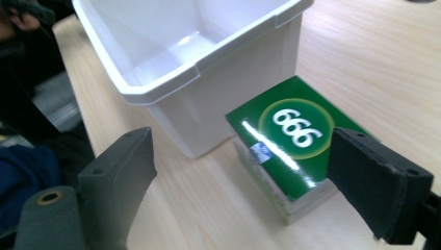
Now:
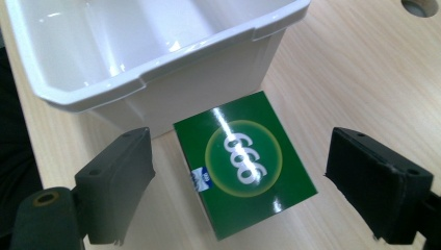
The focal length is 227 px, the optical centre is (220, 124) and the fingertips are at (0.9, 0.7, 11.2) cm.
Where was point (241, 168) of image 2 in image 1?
[296, 135]
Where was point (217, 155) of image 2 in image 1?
[270, 129]
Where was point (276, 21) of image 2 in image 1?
[291, 6]
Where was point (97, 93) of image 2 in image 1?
[164, 82]
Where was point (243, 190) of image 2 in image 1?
[303, 152]
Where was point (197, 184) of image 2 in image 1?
[258, 158]
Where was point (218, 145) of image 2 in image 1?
[269, 121]
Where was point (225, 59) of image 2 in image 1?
[257, 52]
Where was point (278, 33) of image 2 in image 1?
[296, 19]
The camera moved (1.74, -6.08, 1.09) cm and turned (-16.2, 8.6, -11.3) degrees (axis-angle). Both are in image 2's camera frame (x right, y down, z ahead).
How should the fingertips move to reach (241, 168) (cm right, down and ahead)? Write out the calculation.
Same point in image 1: (296, 135)
Lens distortion: small
Without the rotation = (296, 135) rotated by (16.2, -8.6, 11.3) degrees = (263, 82)
Disparity in y = 82 − 168 = -86 px
Pixels from centre = 82 − 124 = -42 px
Depth = (focal length × move down − pixels from centre × move ahead) ÷ disparity = (227 × (-6.08) − (-42) × 1.09) ÷ (-86) = (-1380.16 − (-45.78)) ÷ (-86) = -1334.38 ÷ (-86) = 15.5 cm
Right of the camera = (x − centre x) × depth ÷ focal length = (241 − 220) × 15.5 ÷ 227 = 1.4 cm
Down from the camera = (y − centre y) × depth ÷ focal length = (168 − 124) × 15.5 ÷ 227 = 3.0 cm
From the fingertips = (right, down, depth) − fingertips = (1.4, 3.0, 15.5) − (0.9, 0.7, 11.2) = (0.5, 2.3, 4.3) cm
If I closed now, would that point be between the fingertips? no
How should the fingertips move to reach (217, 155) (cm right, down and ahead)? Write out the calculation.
Same point in image 1: (270, 129)
Lens distortion: small
Without the rotation = (270, 129) rotated by (16.2, -8.6, 11.3) degrees = (241, 71)
Disparity in y = 71 − 155 = -84 px
Pixels from centre = 71 − 124 = -53 px
Depth = (focal length × move down − pixels from centre × move ahead) ÷ disparity = (227 × (-6.08) − (-53) × 1.09) ÷ (-84) = (-1380.16 − (-57.77)) ÷ (-84) = -1322.39 ÷ (-84) = 15.7 cm
Right of the camera = (x − centre x) × depth ÷ focal length = (217 − 220) × 15.7 ÷ 227 = -0.2 cm
Down from the camera = (y − centre y) × depth ÷ focal length = (155 − 124) × 15.7 ÷ 227 = 2.1 cm
From the fingertips = (right, down, depth) − fingertips = (-0.2, 2.1, 15.7) − (0.9, 0.7, 11.2) = (-1.1, 1.4, 4.5) cm
If I closed now, would that point be between the fingertips? no
